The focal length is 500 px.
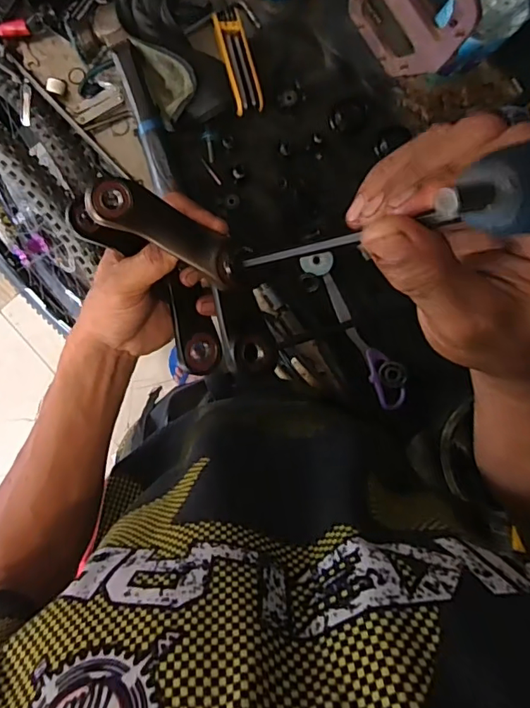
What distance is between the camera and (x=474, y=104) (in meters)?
0.60

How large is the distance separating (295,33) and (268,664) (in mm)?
620

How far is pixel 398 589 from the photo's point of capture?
0.26m

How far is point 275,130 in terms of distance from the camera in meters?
0.57

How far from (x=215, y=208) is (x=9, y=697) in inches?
18.67

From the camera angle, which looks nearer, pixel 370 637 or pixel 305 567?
pixel 370 637

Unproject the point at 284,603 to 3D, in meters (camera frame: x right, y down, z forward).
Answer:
(0.005, 0.113, 0.264)

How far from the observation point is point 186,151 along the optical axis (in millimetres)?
553

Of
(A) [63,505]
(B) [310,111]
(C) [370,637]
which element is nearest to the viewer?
(C) [370,637]

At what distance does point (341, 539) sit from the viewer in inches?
11.42

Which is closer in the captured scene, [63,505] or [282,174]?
[63,505]

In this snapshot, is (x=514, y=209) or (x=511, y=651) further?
(x=511, y=651)

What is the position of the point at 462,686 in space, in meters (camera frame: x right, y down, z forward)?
(0.068, 0.117, 0.222)

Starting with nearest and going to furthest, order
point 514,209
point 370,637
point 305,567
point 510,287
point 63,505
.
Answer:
point 514,209, point 510,287, point 370,637, point 305,567, point 63,505

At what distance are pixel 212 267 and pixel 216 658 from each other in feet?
0.61

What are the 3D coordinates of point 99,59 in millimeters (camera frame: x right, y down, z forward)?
(-205, -370, 543)

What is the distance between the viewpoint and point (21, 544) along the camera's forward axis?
378mm

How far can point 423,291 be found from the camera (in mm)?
203

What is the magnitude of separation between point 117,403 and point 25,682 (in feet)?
0.65

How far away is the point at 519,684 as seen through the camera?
0.746ft

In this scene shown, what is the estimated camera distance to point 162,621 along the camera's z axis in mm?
243

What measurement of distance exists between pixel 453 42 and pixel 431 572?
31.1 centimetres

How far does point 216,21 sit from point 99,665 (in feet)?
2.05
